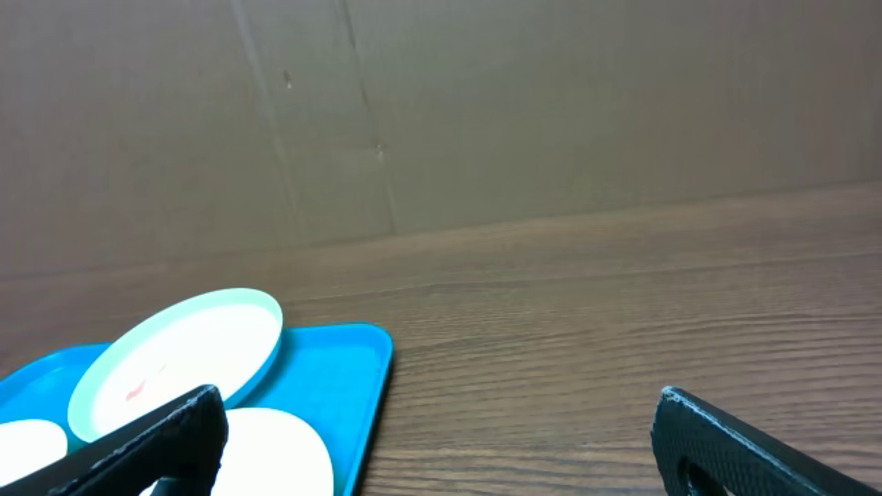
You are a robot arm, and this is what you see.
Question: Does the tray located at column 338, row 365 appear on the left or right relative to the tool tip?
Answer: Left.

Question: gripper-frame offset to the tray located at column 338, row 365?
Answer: 9.1 cm to the left, then 19.6 cm down, then 25.1 cm forward.

